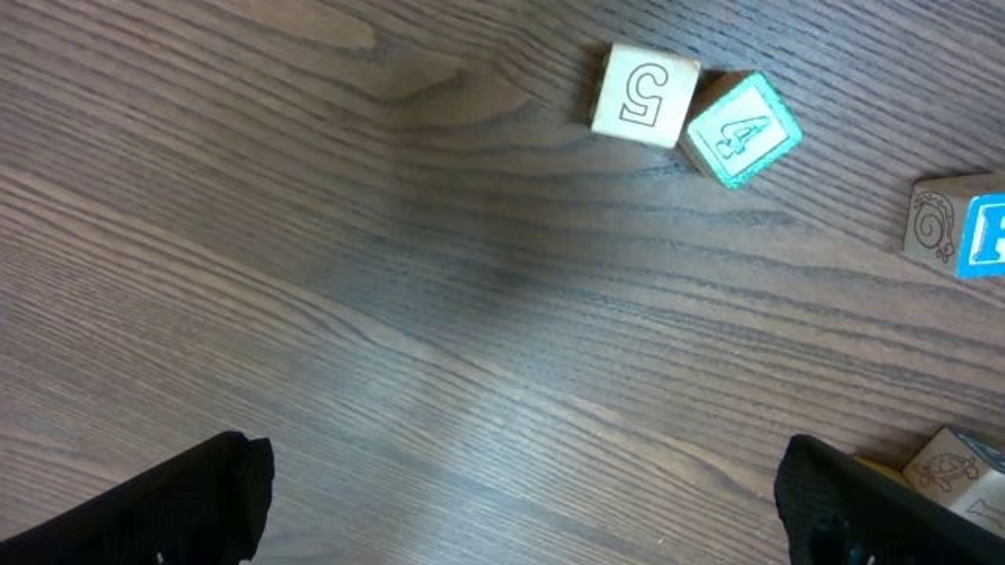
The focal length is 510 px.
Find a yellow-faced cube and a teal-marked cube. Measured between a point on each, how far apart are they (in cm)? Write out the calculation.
Yellow-faced cube: pixel (650, 77), depth: about 17.2 cm
Teal-marked cube: pixel (741, 132), depth: about 17.4 cm
Difference across the image: about 3.7 cm
Depth difference = 17.4 - 17.2 = 0.2 cm
Total distance = sqrt(difference across the image^2 + depth difference^2) = sqrt(3.7^2 + 0.2^2) = 3.7 cm
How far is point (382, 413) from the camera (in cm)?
26.9
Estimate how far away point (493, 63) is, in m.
0.203
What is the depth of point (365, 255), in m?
0.238
